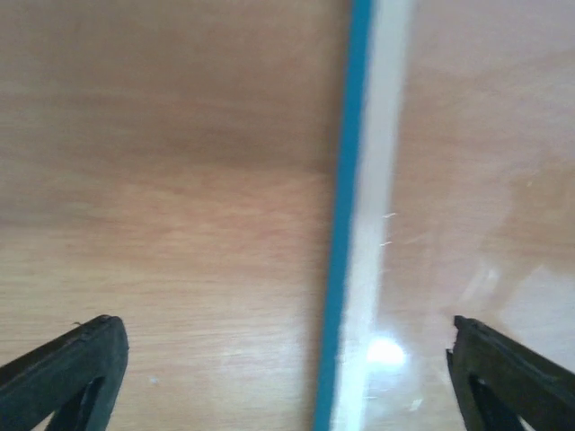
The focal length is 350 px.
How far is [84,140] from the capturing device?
126 millimetres

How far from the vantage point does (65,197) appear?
0.127 m

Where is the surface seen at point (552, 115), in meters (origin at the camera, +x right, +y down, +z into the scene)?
(0.137, -0.050, 0.178)

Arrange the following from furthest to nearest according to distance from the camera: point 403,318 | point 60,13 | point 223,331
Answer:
point 403,318, point 223,331, point 60,13

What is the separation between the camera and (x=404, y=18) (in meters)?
0.131

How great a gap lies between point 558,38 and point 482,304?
138mm

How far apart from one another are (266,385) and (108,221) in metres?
0.100

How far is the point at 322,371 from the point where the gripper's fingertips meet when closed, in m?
0.081

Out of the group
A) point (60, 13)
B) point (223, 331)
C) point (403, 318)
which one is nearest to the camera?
point (60, 13)

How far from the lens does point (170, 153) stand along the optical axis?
13.4cm

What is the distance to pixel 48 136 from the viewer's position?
0.123 m

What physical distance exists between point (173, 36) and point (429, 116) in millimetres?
113

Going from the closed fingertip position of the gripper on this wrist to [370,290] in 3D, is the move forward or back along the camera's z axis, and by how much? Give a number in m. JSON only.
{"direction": "forward", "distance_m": 0.048}

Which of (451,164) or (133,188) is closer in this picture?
(133,188)

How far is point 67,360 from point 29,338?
0.082 meters

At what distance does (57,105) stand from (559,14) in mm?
225

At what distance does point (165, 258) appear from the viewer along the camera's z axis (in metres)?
0.140

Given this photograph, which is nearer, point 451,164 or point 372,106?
point 372,106

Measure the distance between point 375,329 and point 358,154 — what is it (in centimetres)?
8.8

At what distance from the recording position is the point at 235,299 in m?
0.150

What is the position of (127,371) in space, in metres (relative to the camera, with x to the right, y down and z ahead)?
(-0.065, 0.065, 0.143)

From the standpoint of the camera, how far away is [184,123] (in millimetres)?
134

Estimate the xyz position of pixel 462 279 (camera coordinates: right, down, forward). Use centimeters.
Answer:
(9.1, 3.4, 17.9)

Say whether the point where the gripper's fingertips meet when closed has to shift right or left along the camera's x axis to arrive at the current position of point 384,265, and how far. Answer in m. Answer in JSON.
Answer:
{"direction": "right", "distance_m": 0.047}

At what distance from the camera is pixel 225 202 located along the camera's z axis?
0.142 meters

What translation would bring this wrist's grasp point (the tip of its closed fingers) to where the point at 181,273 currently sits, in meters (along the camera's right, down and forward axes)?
(-0.043, -0.009, 0.047)

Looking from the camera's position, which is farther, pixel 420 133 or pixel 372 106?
pixel 420 133
